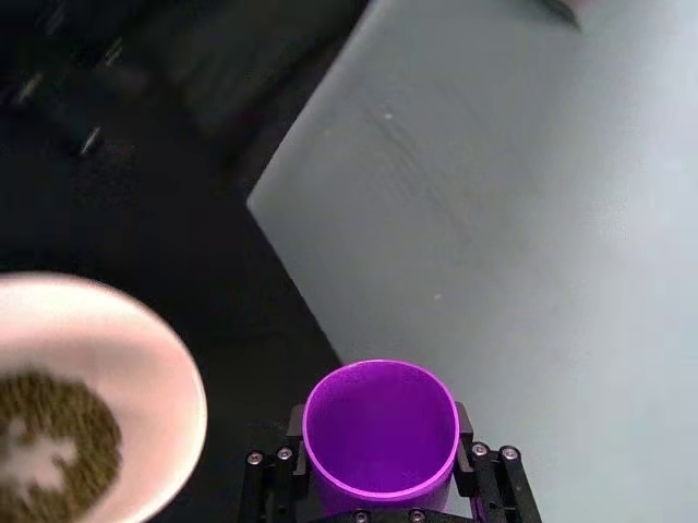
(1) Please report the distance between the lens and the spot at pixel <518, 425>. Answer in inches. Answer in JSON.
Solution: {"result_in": 26.0}
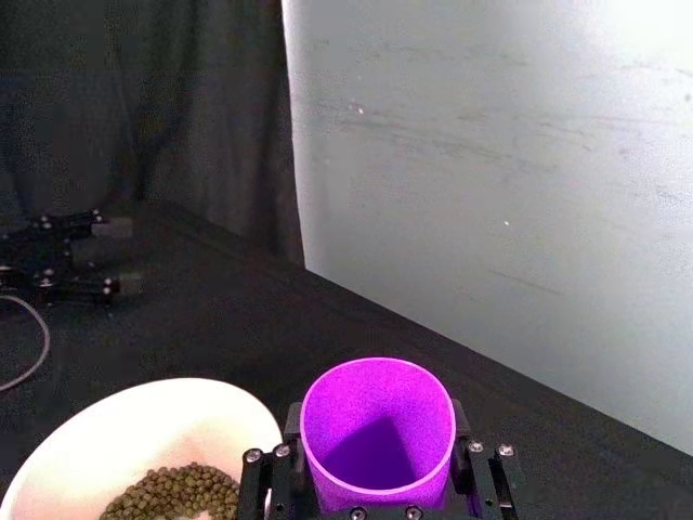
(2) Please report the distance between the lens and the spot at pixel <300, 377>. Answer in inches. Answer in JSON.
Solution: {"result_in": 15.9}
